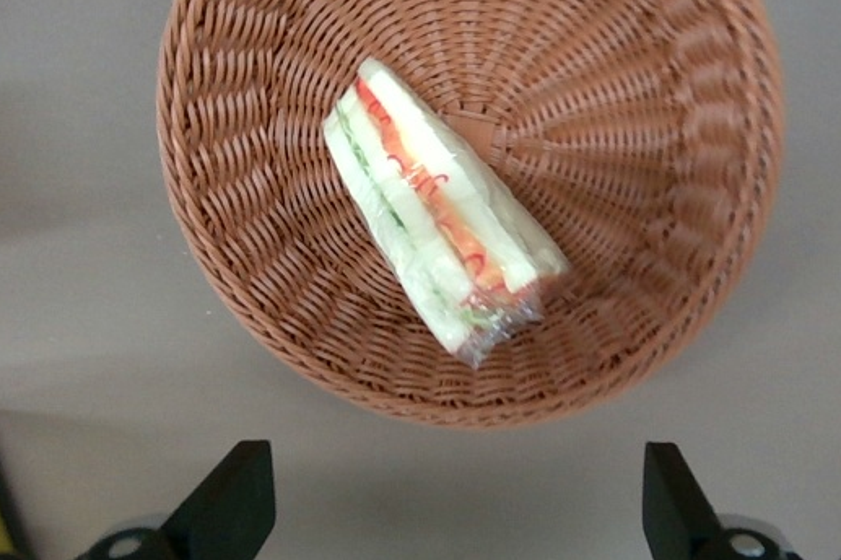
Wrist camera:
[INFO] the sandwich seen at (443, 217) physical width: 57 millimeters
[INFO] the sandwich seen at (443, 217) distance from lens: 258 millimeters
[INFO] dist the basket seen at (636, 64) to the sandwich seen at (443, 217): 137 millimeters
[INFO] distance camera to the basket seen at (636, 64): 320 millimeters
